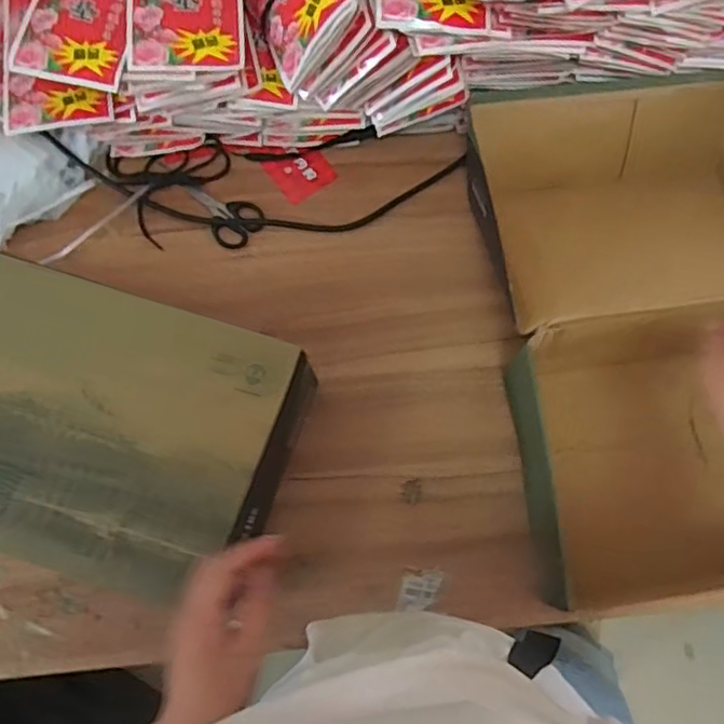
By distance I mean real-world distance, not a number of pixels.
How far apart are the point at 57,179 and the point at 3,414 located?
326 mm

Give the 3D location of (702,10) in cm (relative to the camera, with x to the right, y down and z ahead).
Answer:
(35.6, -36.5, 62.0)

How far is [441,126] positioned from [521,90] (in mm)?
108

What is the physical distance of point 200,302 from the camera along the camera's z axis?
740mm

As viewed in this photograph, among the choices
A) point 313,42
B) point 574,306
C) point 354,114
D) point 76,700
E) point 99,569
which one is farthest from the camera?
point 76,700

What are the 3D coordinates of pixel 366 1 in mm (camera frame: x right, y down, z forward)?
(8, -366, 648)

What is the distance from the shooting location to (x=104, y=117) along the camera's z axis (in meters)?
0.758

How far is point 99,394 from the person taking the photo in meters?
0.589

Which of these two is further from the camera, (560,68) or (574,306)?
(560,68)

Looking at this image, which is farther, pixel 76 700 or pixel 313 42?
pixel 76 700

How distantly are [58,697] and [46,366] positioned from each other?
48.3 cm

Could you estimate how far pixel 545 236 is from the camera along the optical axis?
0.669m

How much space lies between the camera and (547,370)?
0.708 m

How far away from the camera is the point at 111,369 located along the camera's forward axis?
58.4 cm

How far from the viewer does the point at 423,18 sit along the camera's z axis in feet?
2.098

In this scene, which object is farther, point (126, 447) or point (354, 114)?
point (354, 114)

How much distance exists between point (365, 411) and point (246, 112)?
0.382 metres

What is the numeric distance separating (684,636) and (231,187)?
4.138 feet

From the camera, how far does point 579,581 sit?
2.258 ft

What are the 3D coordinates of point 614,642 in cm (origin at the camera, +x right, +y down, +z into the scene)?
(56.4, 62.5, 129.4)

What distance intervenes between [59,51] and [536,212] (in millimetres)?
542

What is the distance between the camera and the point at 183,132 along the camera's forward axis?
79.0 cm

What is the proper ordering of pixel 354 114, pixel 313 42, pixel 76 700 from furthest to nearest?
pixel 76 700 → pixel 354 114 → pixel 313 42
